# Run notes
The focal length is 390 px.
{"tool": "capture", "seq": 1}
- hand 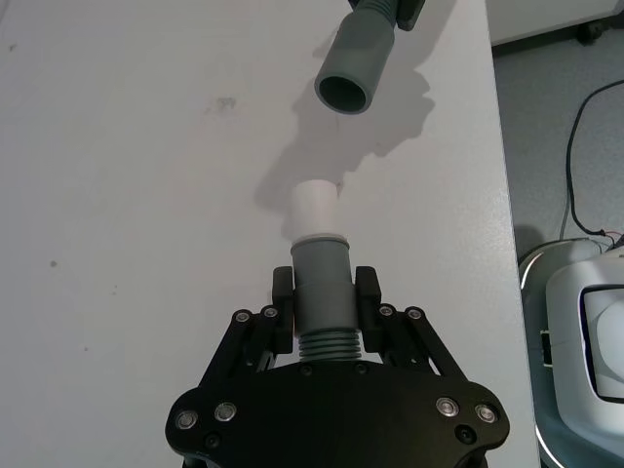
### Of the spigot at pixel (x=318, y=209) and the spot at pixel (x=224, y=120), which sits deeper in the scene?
The spot at pixel (x=224, y=120).

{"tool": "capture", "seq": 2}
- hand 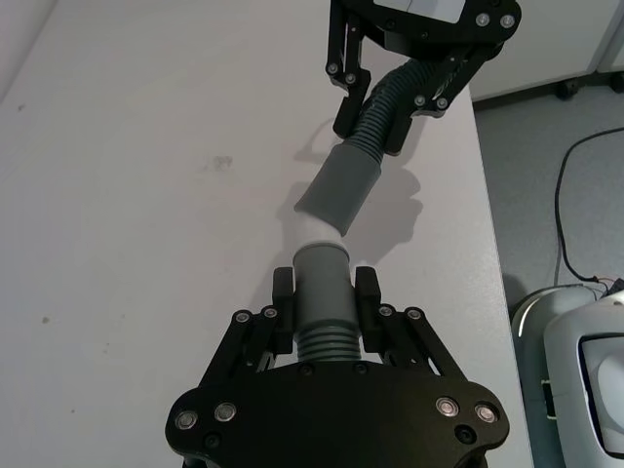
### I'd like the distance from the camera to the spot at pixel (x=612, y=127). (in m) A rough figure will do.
1.08 metres.

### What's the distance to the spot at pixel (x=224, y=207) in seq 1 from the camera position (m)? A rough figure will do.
0.26 metres.

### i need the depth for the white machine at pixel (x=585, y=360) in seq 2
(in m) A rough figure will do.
0.57 metres.

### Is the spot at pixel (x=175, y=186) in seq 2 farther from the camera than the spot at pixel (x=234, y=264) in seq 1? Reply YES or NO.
YES.

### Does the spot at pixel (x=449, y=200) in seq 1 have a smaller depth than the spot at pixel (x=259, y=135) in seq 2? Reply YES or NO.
YES.

